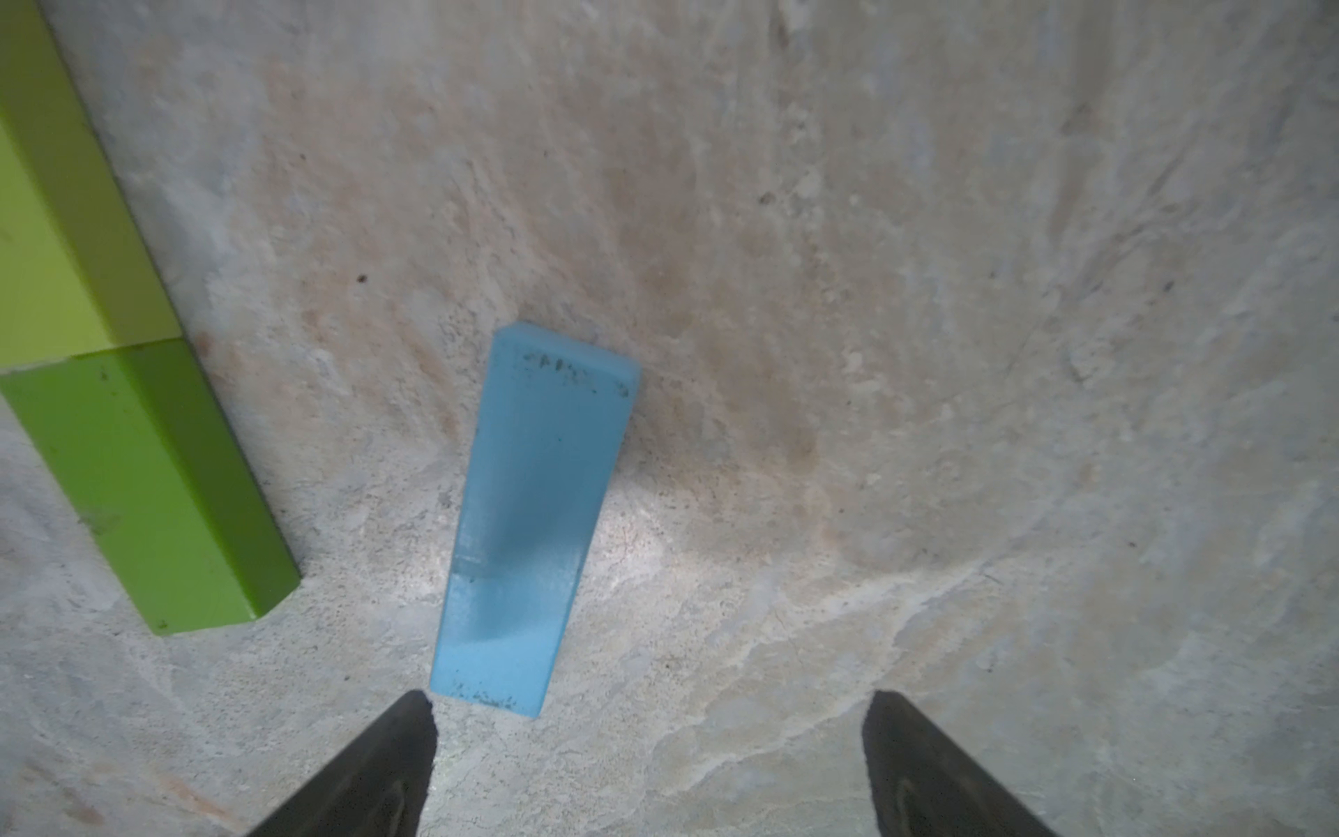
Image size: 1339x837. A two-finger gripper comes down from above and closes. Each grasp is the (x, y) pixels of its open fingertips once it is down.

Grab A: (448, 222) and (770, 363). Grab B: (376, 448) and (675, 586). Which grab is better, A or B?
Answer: B

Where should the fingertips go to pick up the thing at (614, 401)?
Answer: [[425, 493], [634, 557]]

